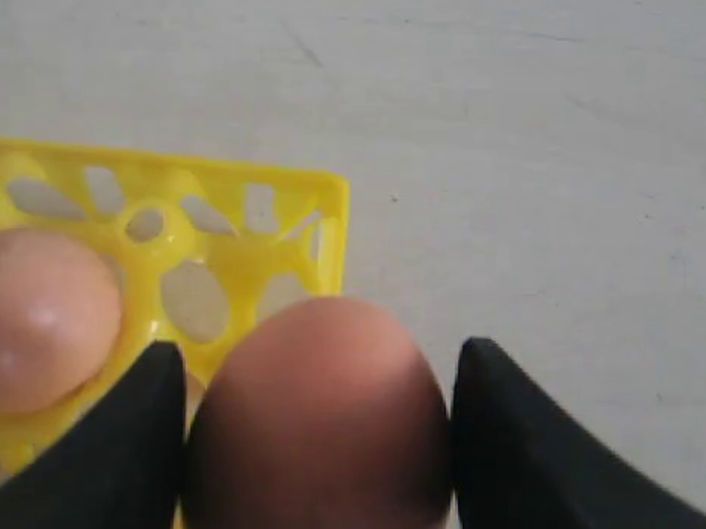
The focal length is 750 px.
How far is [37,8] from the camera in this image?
0.265m

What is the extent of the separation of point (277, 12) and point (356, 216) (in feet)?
0.284

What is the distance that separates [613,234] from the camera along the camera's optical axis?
0.781 feet

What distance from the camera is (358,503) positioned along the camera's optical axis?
101 millimetres

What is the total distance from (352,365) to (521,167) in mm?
153

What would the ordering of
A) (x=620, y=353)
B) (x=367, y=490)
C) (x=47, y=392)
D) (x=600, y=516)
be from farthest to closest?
(x=620, y=353) > (x=47, y=392) > (x=367, y=490) > (x=600, y=516)

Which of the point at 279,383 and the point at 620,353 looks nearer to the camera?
the point at 279,383

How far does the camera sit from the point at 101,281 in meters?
0.181

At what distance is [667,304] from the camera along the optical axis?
9.09 inches

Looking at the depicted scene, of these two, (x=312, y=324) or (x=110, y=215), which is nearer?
(x=312, y=324)

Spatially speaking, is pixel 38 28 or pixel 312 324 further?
pixel 38 28

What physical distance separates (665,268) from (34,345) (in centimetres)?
18.0

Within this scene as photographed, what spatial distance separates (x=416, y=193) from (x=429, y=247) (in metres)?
0.019

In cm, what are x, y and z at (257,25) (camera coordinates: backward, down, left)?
(-26.4, -8.7, 3.4)

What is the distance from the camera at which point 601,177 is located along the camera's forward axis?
0.245 metres

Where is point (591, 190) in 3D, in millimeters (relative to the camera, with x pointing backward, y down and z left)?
(-243, -24, -76)

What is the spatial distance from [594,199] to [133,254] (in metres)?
0.143

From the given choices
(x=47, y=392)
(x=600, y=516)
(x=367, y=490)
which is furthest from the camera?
(x=47, y=392)

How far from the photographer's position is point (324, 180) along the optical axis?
22.6 cm

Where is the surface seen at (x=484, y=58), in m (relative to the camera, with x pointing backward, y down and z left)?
(-0.261, -0.073, -0.046)

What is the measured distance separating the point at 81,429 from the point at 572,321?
0.550 feet

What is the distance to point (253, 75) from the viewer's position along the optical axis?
25.7cm

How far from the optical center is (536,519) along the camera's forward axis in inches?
3.29
